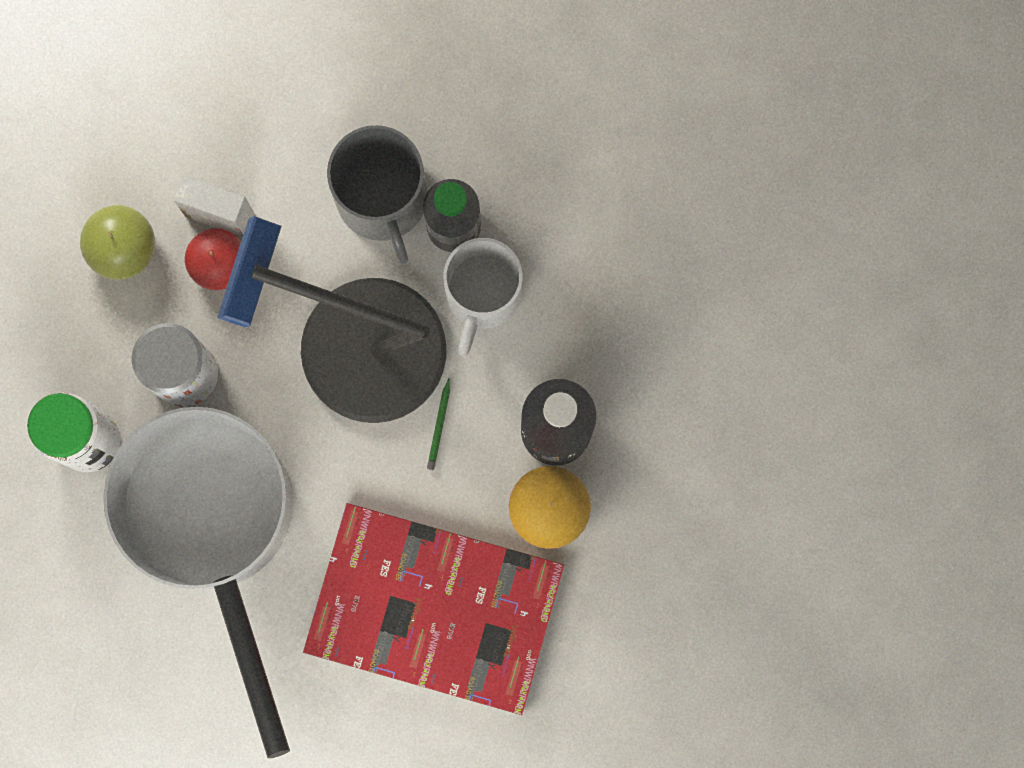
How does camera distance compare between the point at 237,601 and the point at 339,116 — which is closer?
the point at 237,601

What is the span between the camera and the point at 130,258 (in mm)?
2186

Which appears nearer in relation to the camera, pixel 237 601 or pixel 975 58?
pixel 237 601

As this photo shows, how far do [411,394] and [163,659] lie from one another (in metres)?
0.350

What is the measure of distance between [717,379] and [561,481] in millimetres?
199

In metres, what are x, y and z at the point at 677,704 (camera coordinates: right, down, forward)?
(0.159, 0.309, 2.193)

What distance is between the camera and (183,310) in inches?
88.13

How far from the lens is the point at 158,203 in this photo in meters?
2.251

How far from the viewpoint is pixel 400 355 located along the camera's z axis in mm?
2215

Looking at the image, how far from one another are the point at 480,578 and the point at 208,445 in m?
0.296

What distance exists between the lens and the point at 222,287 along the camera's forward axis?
2.208m

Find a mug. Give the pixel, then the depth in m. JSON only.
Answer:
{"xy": [482, 286], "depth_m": 2.238}

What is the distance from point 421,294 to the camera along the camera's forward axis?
2.241 meters

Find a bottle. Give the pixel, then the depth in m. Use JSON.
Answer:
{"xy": [451, 214], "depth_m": 2.116}

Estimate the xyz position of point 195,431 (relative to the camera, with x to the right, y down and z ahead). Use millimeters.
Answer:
(-309, 46, 2220)

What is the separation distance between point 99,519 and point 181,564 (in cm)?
9.2

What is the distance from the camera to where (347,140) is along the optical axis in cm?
216.0

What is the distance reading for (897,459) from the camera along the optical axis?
2222mm
